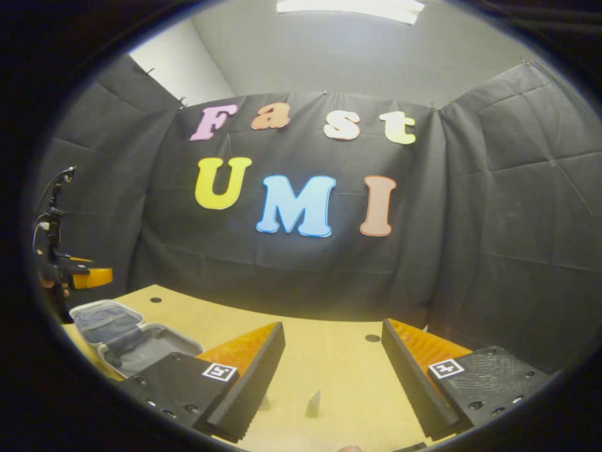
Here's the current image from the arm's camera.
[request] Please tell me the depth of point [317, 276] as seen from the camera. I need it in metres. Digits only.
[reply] 0.866
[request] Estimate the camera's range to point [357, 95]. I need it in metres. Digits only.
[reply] 0.922
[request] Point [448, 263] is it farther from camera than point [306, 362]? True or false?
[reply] True.
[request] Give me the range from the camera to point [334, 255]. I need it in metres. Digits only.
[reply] 0.866
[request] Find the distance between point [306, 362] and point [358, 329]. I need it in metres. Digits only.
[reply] 0.294
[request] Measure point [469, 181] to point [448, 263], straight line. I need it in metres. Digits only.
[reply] 0.436
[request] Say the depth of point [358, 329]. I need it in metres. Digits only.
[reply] 0.653
